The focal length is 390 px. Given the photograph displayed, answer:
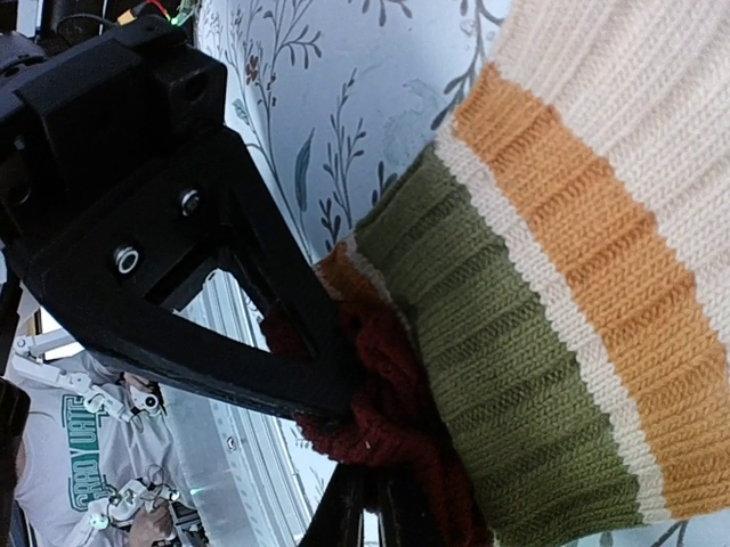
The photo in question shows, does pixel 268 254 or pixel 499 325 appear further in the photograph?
pixel 268 254

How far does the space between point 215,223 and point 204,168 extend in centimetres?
1.7

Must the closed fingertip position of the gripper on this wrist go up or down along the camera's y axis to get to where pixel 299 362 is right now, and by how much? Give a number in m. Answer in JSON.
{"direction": "up", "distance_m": 0.032}

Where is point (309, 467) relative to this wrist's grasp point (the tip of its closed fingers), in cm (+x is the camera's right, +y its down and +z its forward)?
(-2.7, 3.5, 6.4)

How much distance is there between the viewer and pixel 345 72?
0.358 ft

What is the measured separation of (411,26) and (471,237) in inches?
2.29

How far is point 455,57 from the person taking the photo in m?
0.078

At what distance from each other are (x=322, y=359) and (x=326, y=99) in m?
0.082

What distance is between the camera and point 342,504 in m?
0.069

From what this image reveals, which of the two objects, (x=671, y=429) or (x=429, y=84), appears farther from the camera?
(x=429, y=84)

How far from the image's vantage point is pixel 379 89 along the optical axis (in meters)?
0.098

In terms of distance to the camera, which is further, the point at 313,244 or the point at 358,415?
the point at 313,244

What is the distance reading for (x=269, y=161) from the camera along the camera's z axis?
0.505 feet

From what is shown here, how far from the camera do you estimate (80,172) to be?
0.230 ft

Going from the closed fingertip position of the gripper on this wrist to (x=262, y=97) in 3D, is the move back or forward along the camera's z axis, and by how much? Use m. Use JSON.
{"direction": "forward", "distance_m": 0.063}

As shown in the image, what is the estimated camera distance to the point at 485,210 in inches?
2.81

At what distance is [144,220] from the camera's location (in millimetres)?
79

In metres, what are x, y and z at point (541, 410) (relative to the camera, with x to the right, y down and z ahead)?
(0.032, 0.026, 0.064)

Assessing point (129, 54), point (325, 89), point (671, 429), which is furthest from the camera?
point (325, 89)

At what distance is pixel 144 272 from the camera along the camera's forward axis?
0.081 metres

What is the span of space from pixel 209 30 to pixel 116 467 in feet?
2.979

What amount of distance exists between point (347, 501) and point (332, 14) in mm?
140

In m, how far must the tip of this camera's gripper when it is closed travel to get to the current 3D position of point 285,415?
0.027

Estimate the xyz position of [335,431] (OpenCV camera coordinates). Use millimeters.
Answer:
(-7, 38, 86)

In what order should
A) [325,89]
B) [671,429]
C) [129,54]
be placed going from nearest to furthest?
1. [671,429]
2. [129,54]
3. [325,89]

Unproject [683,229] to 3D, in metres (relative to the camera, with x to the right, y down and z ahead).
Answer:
(0.047, -0.006, 0.044)

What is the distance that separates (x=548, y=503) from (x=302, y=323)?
6.8cm
